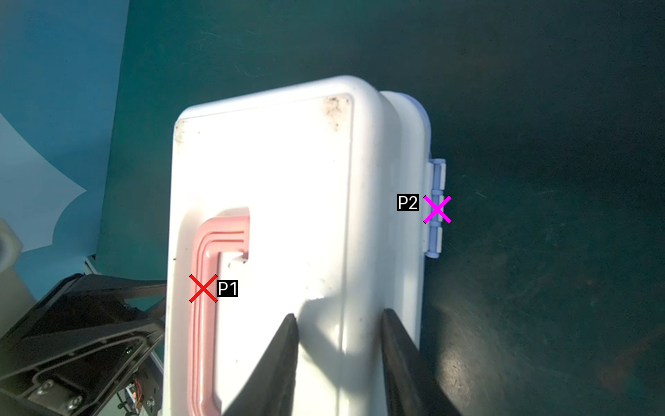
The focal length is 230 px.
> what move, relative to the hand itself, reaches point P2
right 0.055 m; up 0.030 m; forward 0.041 m
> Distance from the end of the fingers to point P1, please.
approximately 0.078 m
